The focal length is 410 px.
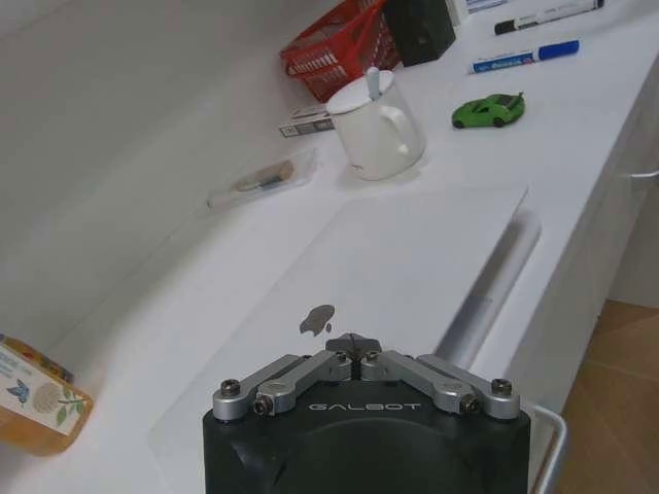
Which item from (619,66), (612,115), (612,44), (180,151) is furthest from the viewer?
(180,151)

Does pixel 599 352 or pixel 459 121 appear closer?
pixel 459 121

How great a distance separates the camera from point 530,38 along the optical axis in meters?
0.567

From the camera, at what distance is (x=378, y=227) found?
1.324 feet

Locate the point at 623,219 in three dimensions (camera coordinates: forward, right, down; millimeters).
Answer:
(397, 290, -32)

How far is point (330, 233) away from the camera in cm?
43.3

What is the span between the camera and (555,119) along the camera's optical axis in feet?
1.336

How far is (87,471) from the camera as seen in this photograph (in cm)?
36.4

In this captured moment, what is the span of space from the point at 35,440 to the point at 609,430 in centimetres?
100.5

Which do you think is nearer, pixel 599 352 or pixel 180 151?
pixel 180 151

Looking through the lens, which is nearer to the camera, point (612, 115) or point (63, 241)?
point (612, 115)

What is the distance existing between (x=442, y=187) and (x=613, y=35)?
0.292 m

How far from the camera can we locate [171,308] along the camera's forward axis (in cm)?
50.2

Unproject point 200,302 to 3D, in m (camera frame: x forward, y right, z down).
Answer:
(0.481, -0.155, 0.060)

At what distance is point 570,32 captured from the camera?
52.4 cm

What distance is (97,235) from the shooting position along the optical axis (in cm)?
60.2

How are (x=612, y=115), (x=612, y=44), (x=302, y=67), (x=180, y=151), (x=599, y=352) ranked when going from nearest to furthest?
(x=612, y=115)
(x=612, y=44)
(x=180, y=151)
(x=302, y=67)
(x=599, y=352)

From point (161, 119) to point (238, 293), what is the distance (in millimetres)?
358

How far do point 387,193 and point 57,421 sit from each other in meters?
0.406

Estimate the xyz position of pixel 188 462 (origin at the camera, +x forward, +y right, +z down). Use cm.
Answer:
(30.6, -10.8, 16.1)

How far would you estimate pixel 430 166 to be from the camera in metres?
0.454

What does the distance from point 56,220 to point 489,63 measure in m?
0.639

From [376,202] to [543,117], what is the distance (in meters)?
0.193
